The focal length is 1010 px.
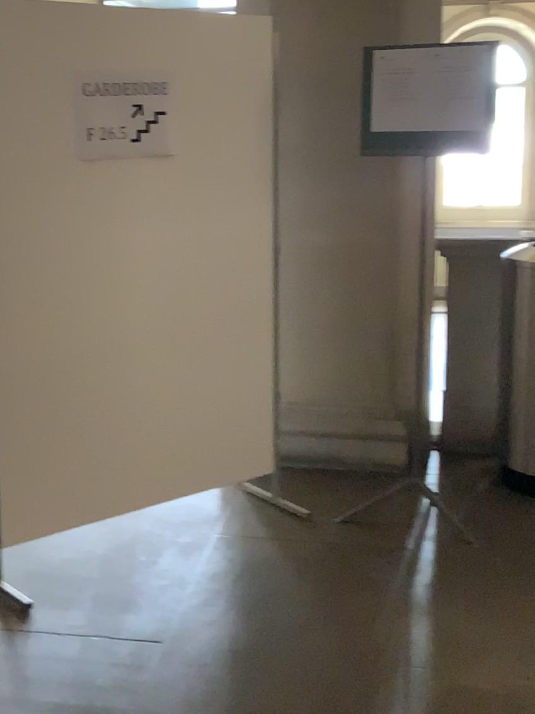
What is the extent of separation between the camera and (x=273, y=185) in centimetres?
444

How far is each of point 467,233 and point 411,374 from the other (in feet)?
2.87

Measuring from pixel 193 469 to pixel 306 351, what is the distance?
0.96m

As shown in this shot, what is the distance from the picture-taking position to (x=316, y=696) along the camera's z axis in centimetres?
280

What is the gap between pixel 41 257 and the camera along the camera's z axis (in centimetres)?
331

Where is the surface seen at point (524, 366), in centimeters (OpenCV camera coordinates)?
(105, 3, 420)

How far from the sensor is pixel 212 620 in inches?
126

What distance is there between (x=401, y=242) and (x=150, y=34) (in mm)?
1531

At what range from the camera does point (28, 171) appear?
3.22m

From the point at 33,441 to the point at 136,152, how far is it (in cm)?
106

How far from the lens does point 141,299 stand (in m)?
3.60

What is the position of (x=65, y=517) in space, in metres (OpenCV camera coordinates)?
(-0.72, 0.57, 3.58)

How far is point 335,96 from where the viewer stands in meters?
4.31

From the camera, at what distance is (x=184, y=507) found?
4088mm

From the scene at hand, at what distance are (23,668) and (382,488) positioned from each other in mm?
1907

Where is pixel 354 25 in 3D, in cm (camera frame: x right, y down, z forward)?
(37, -141, 424)

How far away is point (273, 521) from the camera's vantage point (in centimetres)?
400
